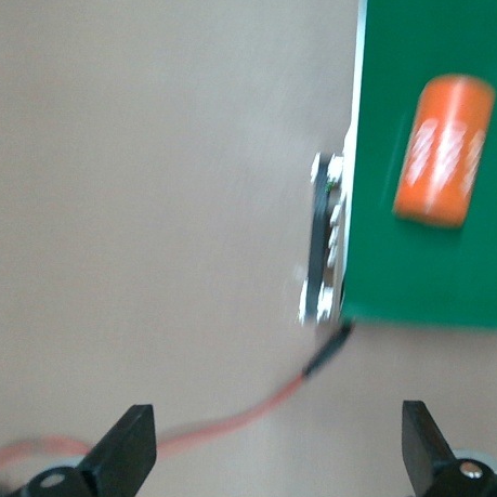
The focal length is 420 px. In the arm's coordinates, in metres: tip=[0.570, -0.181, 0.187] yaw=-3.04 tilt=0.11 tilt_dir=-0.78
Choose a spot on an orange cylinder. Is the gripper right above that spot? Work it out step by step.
Orange cylinder: pixel (454, 107)
Going straight down, the gripper lands at: (312, 325)
Error right in the picture ≈ 0.097 m
Error up in the picture ≈ 0.152 m
Picture right, in the arm's axes = (cos(yaw), sin(yaw)) = (cos(-3.04), sin(-3.04)) = (-0.995, -0.101)
Picture up, in the arm's axes = (-sin(yaw), cos(yaw)) = (0.101, -0.995)
Move = error right × picture right + error up × picture up = 0.097 × (-0.995, -0.101) + 0.152 × (0.101, -0.995) = (-0.081, -0.161) m
Goal = tip + move = (0.570, -0.181) + (-0.081, -0.161) = (0.489, -0.342) m
Distance to move = √((-0.081)² + (-0.161)²) = 0.180 m
Lined up (within 0.02 m)? 0.180 ≥ 0.02, so no
